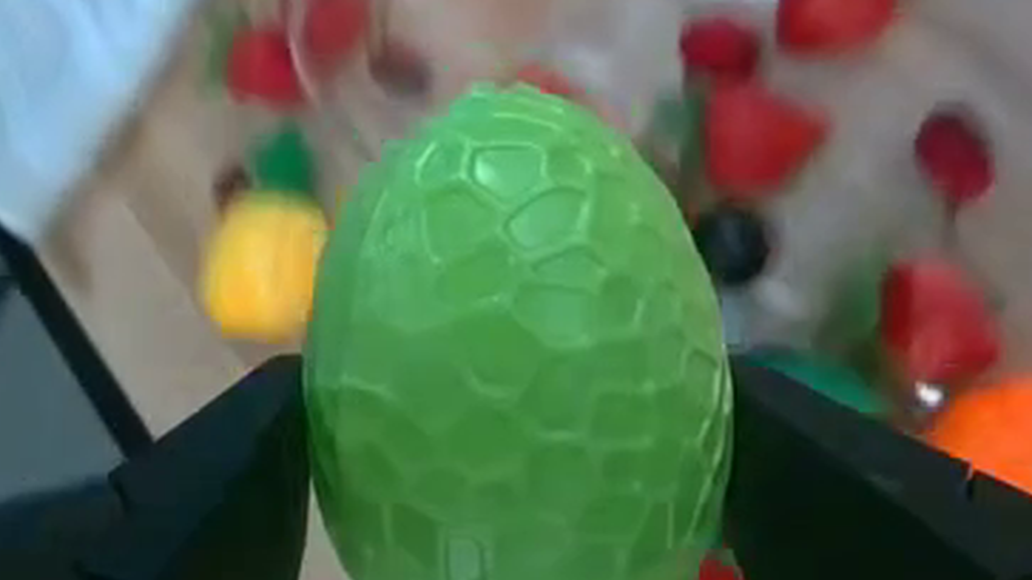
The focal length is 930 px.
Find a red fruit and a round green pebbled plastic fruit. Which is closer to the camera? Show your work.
Red fruit: pixel (763, 129), depth ≈ 25.5 cm
Round green pebbled plastic fruit: pixel (516, 353), depth ≈ 8.1 cm
Comparison: 8.1 < 25.5
Closer: round green pebbled plastic fruit
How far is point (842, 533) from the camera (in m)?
0.078
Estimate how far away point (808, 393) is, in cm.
9.5
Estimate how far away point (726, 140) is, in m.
0.261
